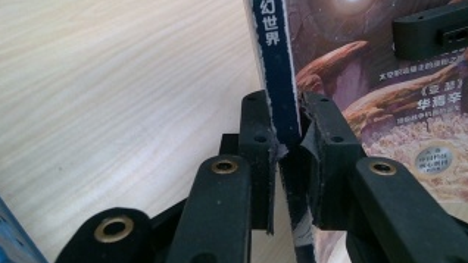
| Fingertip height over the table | 13.4 cm. |
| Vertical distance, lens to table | 22.3 cm. |
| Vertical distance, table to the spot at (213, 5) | 0.0 cm. |
